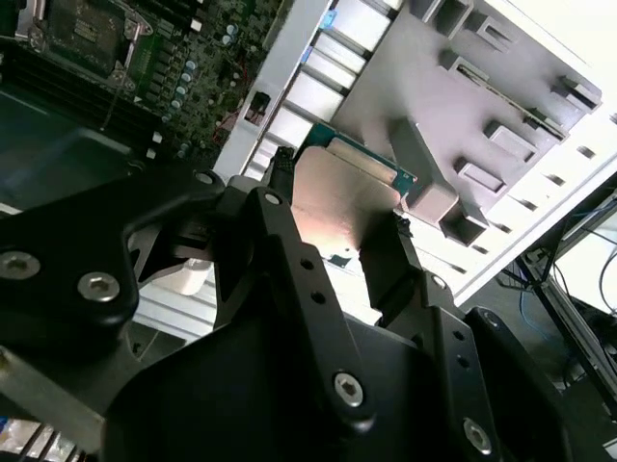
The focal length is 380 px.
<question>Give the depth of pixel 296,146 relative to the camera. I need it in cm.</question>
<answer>~41.6 cm.</answer>
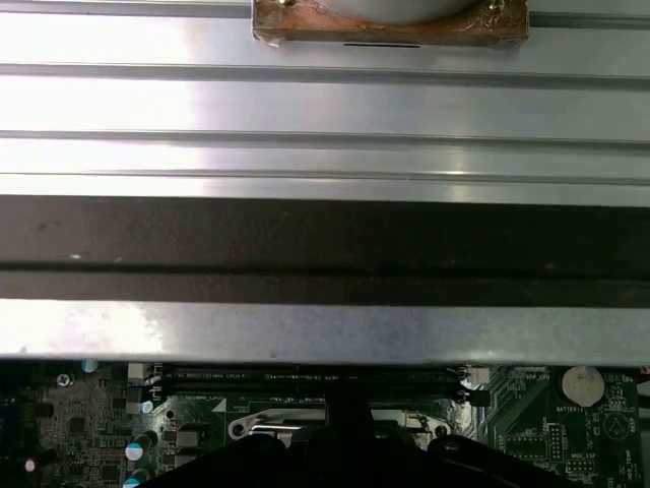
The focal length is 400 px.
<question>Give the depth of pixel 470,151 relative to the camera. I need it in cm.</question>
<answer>~23.3 cm.</answer>
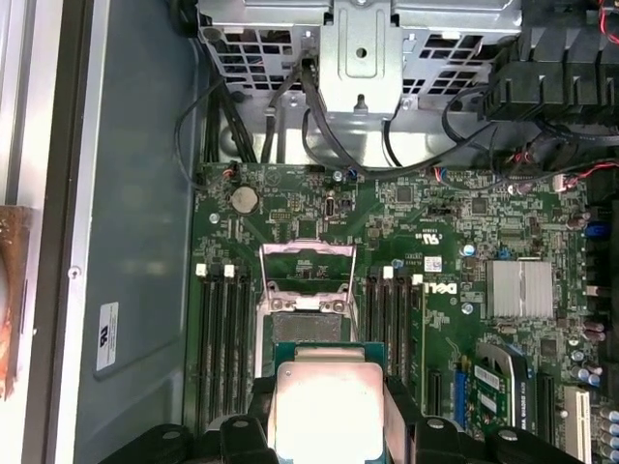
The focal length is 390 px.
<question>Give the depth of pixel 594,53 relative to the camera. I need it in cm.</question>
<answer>~22.7 cm.</answer>
